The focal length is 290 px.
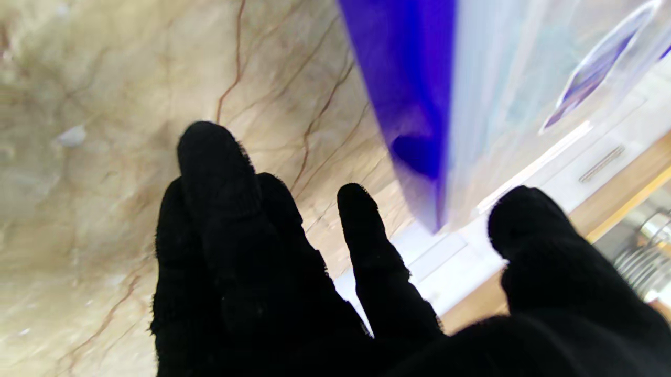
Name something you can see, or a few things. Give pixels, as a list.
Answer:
- blue latch (409,88)

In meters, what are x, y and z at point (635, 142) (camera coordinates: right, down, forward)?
(0.423, -0.065, 0.396)

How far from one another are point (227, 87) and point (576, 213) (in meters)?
0.463

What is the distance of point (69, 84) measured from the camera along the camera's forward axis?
83 mm

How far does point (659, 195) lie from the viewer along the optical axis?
0.355 m

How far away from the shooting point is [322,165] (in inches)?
7.34

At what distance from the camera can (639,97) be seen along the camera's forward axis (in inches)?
16.58

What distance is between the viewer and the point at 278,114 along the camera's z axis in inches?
5.35

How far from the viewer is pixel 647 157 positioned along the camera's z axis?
1.250 ft

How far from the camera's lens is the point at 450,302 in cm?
38.4

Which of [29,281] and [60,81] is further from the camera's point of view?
[29,281]

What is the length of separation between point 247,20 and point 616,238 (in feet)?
1.560

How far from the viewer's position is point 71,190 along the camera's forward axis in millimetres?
107

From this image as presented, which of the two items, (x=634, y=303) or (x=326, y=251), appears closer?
(x=634, y=303)

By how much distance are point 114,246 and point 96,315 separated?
6.8cm

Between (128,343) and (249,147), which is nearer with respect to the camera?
(249,147)

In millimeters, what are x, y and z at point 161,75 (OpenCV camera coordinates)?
(-58, -38, 95)

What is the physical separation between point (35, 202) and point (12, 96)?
44mm
